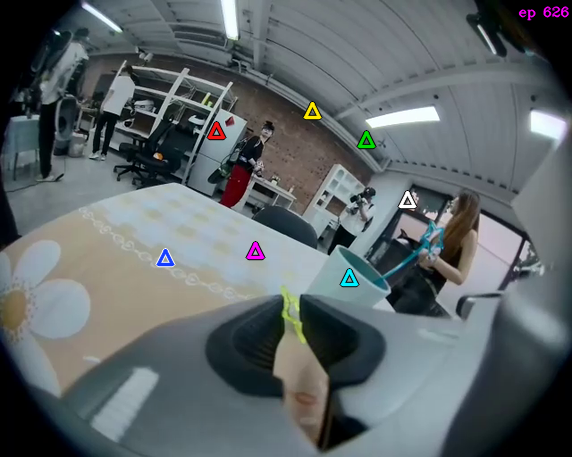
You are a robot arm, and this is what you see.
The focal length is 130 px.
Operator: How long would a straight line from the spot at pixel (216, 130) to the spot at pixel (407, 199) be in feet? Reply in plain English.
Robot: The distance from the spot at pixel (216, 130) to the spot at pixel (407, 199) is 13.3 feet.
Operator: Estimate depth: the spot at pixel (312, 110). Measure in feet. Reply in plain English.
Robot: The spot at pixel (312, 110) lies at roughly 7.0 feet from the camera.
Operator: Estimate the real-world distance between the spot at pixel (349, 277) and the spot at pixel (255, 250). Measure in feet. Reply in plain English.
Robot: In the real scene, the spot at pixel (349, 277) and the spot at pixel (255, 250) are separated by 0.7 feet, point to point.
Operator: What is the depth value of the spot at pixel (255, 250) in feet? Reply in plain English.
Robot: In camera coordinates, the spot at pixel (255, 250) has a depth of 0.9 feet.
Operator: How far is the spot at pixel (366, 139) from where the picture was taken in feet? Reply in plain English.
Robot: The depth of the spot at pixel (366, 139) is 8.5 feet.
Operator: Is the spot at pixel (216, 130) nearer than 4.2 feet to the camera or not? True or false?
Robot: False
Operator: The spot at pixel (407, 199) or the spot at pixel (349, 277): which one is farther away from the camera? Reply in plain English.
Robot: Checking the spot at pixel (407, 199) against the spot at pixel (349, 277), the farther from the camera turns out to be the spot at pixel (407, 199).
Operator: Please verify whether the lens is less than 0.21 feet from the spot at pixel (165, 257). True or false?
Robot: False
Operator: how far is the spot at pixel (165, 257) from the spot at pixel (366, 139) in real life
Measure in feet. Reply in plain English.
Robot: The spot at pixel (366, 139) and the spot at pixel (165, 257) are 12.5 feet apart.
